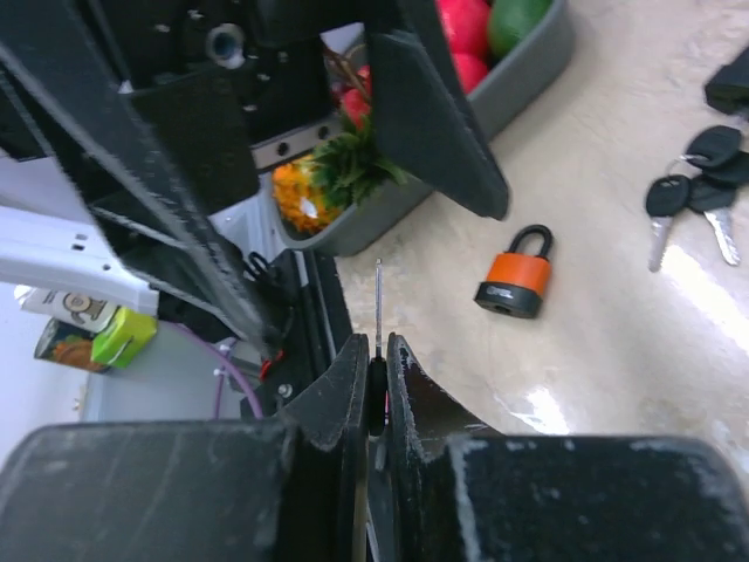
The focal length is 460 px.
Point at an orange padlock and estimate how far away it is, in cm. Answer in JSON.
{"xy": [513, 289], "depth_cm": 31.7}
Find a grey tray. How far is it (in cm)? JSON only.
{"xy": [540, 59], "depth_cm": 36.5}
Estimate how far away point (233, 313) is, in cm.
12.3
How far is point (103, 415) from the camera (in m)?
0.748
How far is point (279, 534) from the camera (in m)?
0.033
